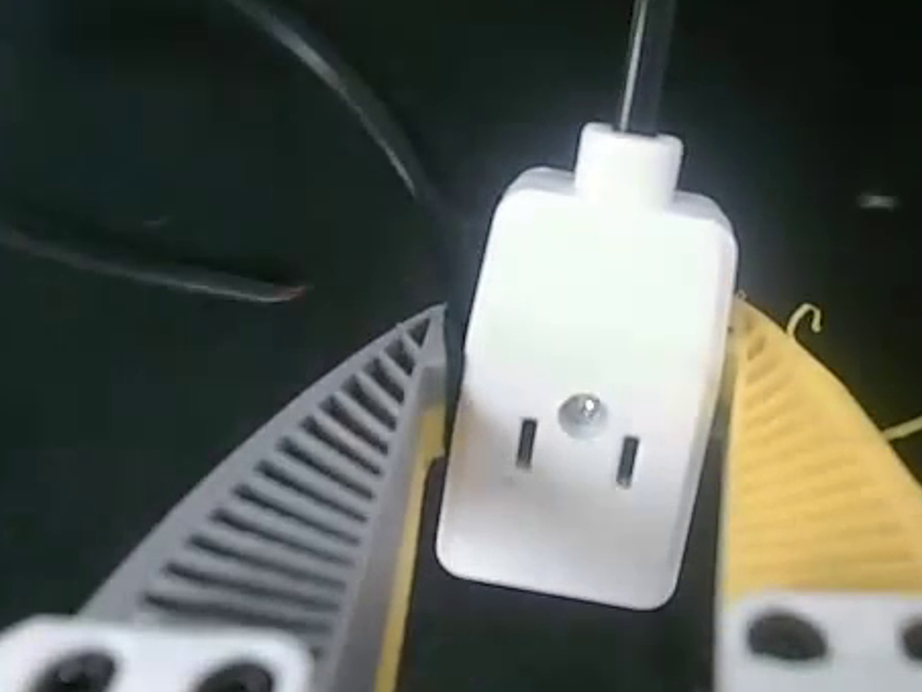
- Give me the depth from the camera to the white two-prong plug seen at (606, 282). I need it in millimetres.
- It's about 120 millimetres away.
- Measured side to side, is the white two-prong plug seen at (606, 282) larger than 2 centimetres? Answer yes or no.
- Yes.
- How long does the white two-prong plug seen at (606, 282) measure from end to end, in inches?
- Looks like 2.4 inches.
